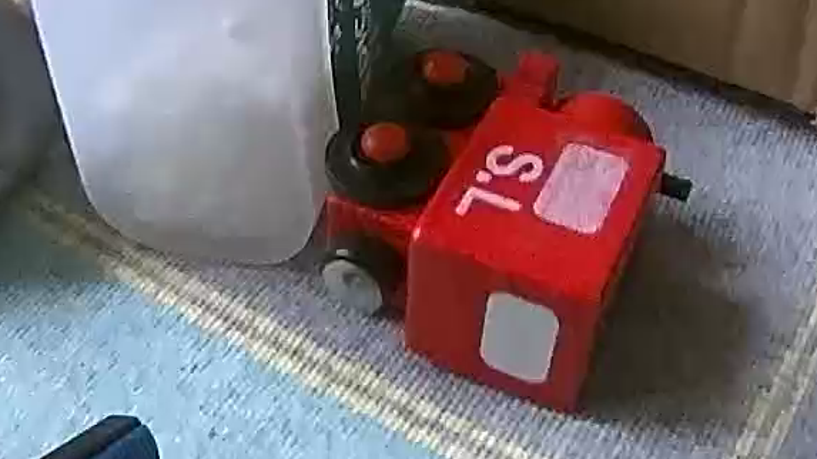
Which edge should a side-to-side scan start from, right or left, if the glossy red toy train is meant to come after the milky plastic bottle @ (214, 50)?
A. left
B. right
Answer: A.
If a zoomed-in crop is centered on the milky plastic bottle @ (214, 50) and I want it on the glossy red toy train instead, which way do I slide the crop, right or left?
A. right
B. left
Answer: A.
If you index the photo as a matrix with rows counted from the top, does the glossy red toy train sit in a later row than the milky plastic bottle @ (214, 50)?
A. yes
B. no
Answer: A.
